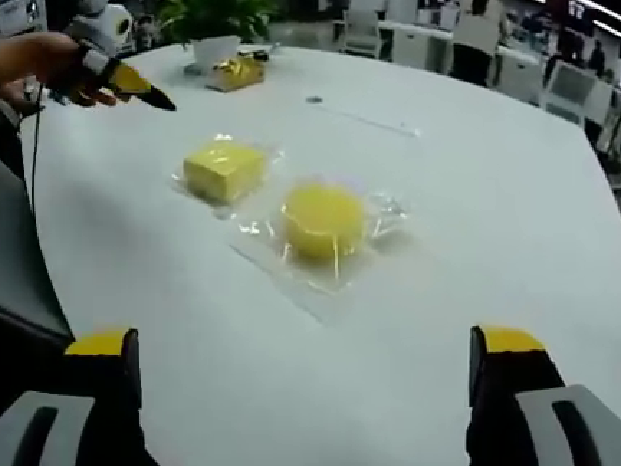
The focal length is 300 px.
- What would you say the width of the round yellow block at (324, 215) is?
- 74 mm
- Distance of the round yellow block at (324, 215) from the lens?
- 281 mm
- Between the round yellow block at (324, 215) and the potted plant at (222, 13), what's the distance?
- 760 mm
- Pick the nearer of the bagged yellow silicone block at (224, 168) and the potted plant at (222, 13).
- the bagged yellow silicone block
